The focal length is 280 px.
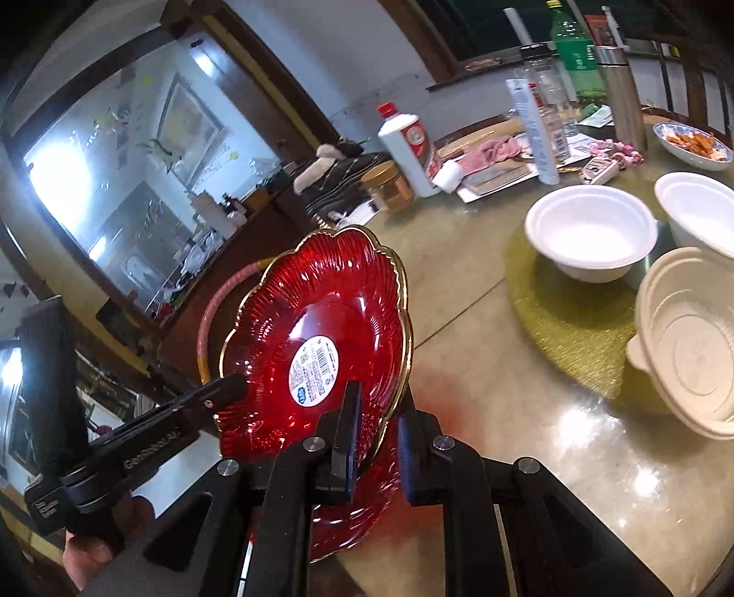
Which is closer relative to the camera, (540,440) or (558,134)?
(540,440)

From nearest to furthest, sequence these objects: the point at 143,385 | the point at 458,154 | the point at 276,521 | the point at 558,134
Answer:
the point at 276,521
the point at 558,134
the point at 458,154
the point at 143,385

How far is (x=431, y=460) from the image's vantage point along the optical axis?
74mm

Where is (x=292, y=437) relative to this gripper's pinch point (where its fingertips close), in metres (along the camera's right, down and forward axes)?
(-0.051, 0.038, 0.028)

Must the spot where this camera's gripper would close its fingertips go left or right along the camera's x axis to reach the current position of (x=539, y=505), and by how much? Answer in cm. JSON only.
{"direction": "right", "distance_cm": 4.0}

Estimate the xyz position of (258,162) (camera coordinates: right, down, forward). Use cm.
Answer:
(-60.1, -79.8, 122.7)

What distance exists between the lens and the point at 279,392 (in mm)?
178

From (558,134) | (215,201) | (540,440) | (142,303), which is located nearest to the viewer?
(540,440)

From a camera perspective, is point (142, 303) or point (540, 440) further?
point (142, 303)

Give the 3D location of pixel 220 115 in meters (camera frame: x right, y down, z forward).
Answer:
(-0.896, -1.169, 1.148)

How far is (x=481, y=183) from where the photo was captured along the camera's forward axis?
0.388 m

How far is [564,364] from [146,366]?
4.379ft

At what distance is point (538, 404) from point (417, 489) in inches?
7.36

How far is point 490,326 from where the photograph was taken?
277mm

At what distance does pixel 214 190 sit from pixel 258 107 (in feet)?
1.956

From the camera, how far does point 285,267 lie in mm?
189

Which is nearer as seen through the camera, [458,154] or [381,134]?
[381,134]

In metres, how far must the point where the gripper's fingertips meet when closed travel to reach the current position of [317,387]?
0.044

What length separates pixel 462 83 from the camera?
1.088 m

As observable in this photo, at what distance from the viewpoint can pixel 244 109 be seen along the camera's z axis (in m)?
1.238

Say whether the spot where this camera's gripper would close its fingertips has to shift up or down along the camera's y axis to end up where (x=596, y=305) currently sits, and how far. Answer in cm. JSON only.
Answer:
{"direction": "up", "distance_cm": 4.6}

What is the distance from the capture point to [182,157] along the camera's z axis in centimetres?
101.4

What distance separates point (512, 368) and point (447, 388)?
0.213ft

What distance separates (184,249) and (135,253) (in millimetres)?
261

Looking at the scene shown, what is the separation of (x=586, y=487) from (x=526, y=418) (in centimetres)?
8.3

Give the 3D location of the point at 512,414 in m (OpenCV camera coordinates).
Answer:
(0.117, 0.083, 0.209)

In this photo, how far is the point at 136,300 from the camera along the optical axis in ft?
2.995
